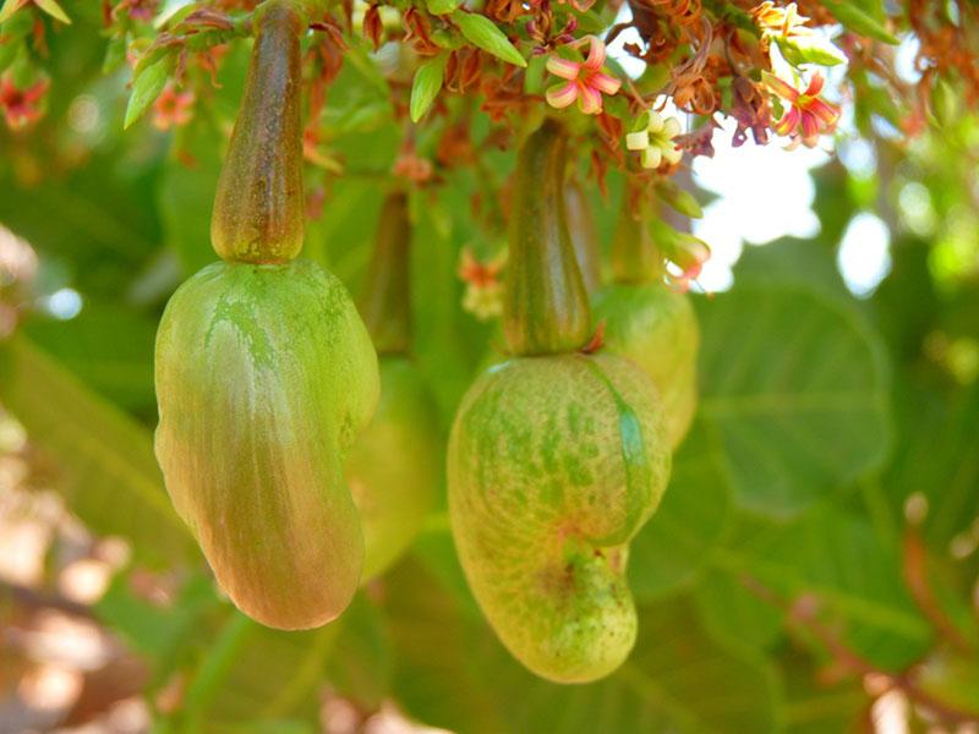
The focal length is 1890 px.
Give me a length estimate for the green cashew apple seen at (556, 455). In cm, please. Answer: 6.1 centimetres
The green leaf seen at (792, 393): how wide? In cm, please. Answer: 4.6 centimetres
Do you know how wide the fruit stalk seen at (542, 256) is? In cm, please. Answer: 0.7 centimetres
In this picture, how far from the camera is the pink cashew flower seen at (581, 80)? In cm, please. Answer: 19.5 centimetres
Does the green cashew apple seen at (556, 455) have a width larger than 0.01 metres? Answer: yes
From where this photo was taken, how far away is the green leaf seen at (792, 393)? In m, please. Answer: 0.399 metres
